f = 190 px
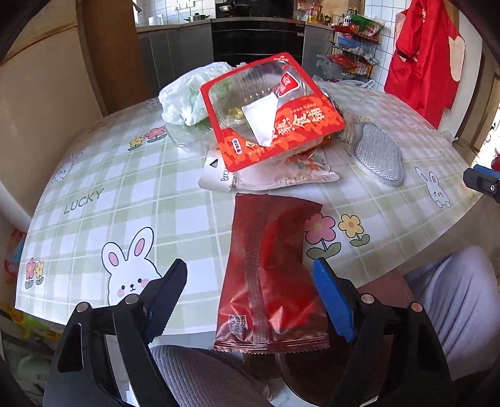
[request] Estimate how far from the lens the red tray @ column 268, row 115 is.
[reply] 21.7 cm
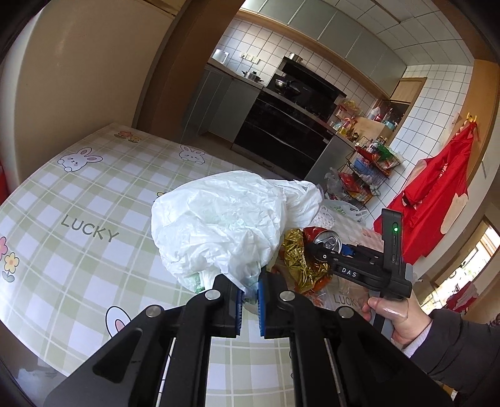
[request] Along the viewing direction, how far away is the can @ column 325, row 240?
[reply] 30.2 cm
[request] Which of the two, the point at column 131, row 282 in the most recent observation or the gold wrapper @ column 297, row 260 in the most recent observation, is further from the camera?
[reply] The gold wrapper @ column 297, row 260 in the most recent observation
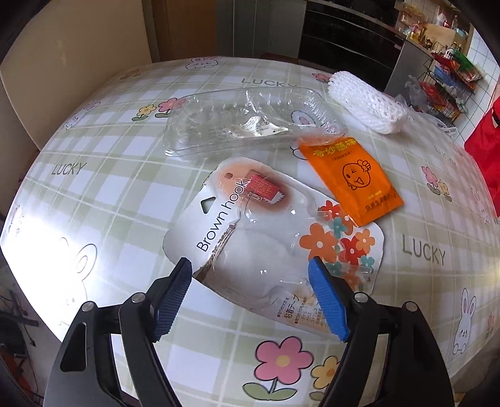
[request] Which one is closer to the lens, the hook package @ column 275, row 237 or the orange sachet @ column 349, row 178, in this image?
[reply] The hook package
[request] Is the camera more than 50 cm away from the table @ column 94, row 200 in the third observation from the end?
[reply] No
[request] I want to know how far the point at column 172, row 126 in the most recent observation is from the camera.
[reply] 20.6 cm
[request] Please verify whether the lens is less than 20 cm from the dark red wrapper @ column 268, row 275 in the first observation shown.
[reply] Yes
